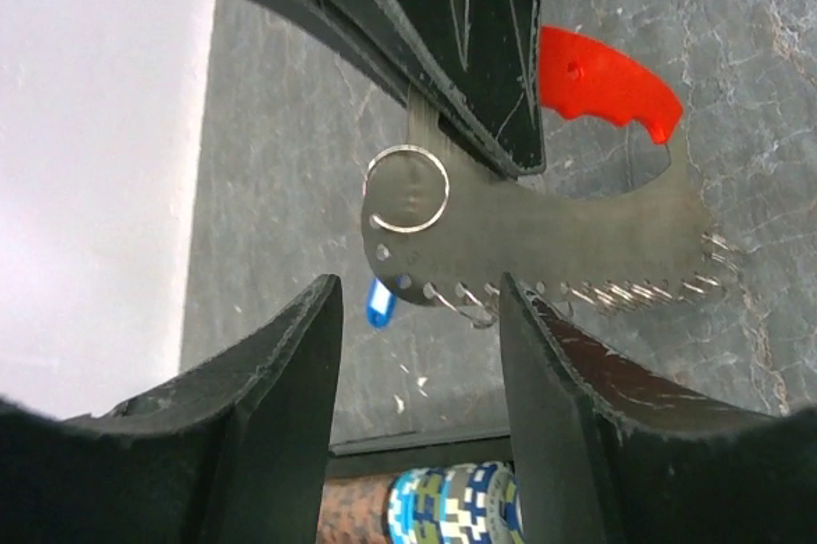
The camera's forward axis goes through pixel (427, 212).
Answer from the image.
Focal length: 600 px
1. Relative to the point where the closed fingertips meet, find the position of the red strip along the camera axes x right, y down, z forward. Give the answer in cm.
(5.9, -6.1, 5.1)
